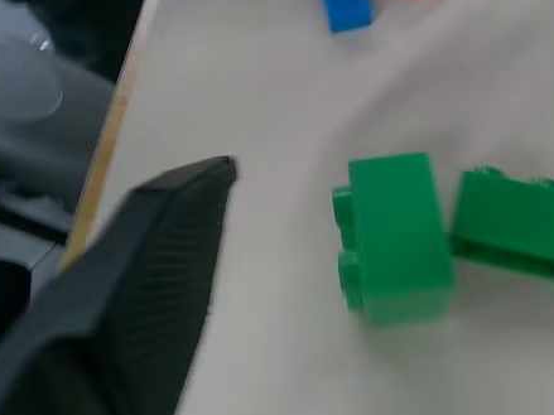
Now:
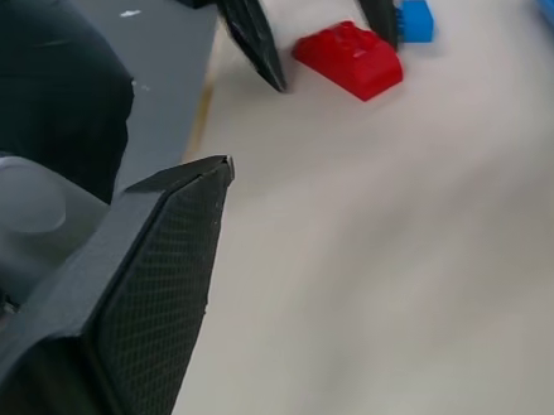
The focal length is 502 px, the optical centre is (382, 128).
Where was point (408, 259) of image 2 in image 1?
hidden
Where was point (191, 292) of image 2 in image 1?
on the gripper
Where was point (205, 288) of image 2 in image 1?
on the gripper
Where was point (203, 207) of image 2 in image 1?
on the gripper
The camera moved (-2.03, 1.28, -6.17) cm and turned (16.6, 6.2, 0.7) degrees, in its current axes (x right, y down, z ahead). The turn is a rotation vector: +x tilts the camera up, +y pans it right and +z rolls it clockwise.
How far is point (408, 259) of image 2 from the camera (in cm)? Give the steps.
Same point in image 1: hidden, so can't triangulate
Estimated depth ~ 19.2 cm
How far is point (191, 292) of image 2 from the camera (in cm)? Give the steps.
Same point in image 1: it moves with the camera, so can't triangulate
Estimated depth ~ 7.8 cm
